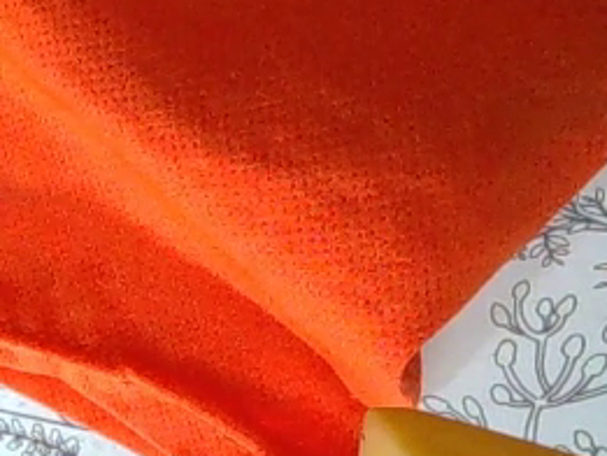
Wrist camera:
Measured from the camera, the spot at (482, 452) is 9 centimeters away.
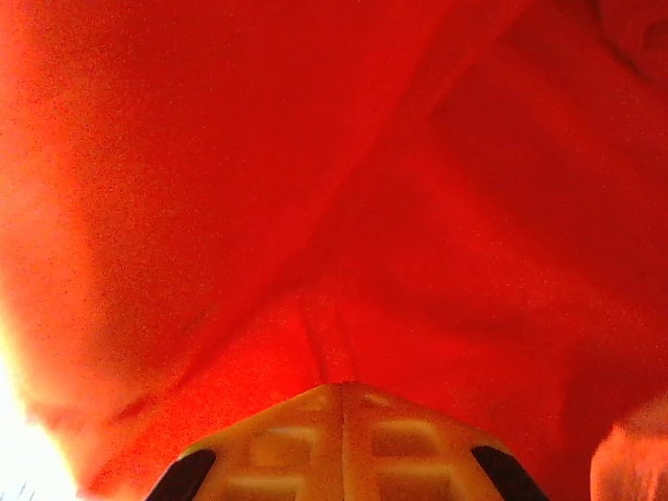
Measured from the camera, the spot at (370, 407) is 8 centimeters away.
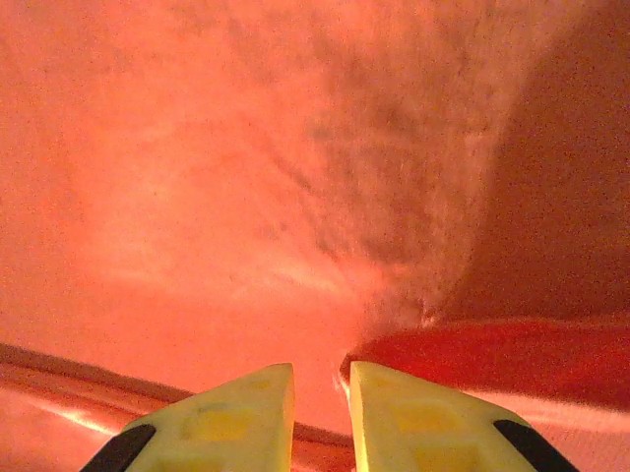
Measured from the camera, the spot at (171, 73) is 13 centimeters away.
